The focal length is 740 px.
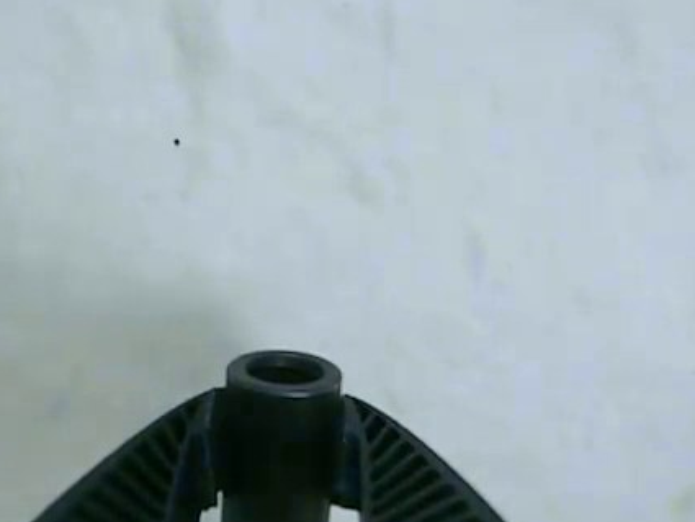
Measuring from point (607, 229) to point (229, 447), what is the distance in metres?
0.10

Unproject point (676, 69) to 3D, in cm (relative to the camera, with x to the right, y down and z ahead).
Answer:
(6.8, -3.9, 16.2)

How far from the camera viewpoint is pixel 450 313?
0.16 metres

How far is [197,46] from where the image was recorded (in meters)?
0.15

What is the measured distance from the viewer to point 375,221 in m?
0.16

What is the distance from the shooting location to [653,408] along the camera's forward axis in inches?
6.80

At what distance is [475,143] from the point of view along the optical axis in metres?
0.16

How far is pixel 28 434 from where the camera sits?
0.15m

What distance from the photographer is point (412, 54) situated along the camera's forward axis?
0.15 m

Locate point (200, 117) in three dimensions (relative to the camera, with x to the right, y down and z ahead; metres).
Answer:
(-0.030, -0.029, 0.149)

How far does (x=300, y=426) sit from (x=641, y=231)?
0.09m

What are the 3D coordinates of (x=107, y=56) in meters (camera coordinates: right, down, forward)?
(-0.047, -0.040, 0.145)

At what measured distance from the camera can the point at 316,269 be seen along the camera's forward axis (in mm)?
157

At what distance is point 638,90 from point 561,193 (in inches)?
1.01

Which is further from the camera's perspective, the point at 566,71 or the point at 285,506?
the point at 566,71

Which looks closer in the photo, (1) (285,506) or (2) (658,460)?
(1) (285,506)

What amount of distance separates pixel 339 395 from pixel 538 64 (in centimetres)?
8.2

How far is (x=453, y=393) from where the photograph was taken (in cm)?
16.6

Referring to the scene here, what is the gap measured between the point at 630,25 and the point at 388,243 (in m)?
0.07

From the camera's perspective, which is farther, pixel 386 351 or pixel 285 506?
pixel 386 351
